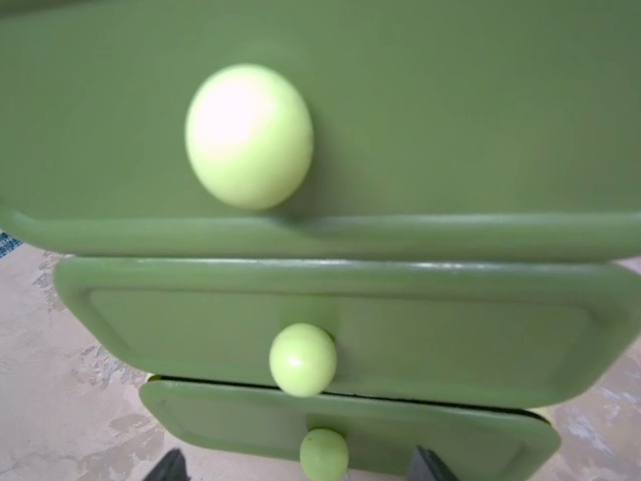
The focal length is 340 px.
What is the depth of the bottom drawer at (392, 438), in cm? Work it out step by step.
Real size ≈ 19.6 cm
Edges: (153, 416), (554, 453)
Size in the image = √((554 − 153)² + (453 − 416)²) = 403 px
Depth = focal length × real size ÷ size in the image = 340 × 19.6 ÷ 403 = 16.5 cm
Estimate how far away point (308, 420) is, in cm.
16.5
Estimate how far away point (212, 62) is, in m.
0.068
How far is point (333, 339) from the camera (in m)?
0.121
